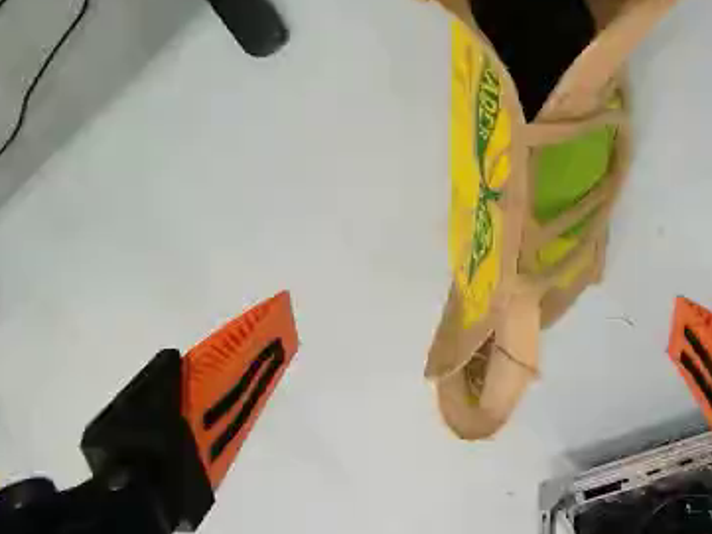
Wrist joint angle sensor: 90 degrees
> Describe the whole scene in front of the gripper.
A bag with tan trim and yellow and green panels lies on a pale surface between two orange gripper fingers. Part of a metal-framed device shows at the lower right, and a dark rounded object and a thin black cable are near the upper left.
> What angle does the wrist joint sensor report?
The wrist joint sensor reports 90 degrees.
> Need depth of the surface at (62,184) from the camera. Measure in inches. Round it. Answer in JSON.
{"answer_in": 40}
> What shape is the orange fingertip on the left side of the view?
Tapered, roughly a wedge
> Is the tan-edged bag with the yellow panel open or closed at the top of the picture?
Open
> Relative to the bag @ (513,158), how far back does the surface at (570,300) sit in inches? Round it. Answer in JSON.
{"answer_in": 8}
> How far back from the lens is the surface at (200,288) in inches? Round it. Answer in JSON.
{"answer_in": 39}
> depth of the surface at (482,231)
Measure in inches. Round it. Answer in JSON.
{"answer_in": 20}
